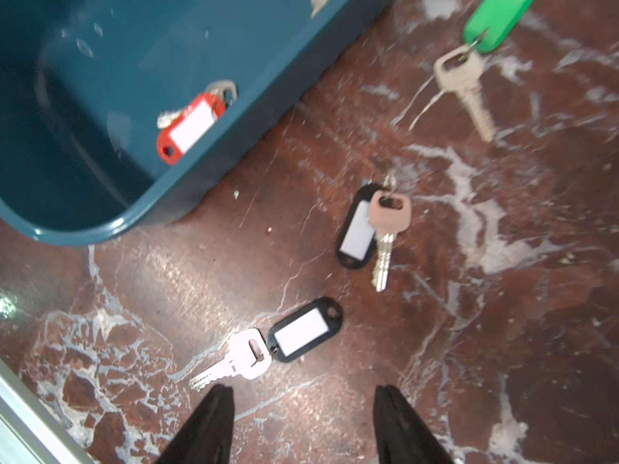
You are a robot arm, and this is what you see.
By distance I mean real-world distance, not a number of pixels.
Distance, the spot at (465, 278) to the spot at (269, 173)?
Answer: 5 inches
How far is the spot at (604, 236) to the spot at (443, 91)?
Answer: 4 inches
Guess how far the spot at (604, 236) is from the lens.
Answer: 6 inches
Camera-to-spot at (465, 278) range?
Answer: 7 inches
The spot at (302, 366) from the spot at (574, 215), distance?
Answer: 7 inches
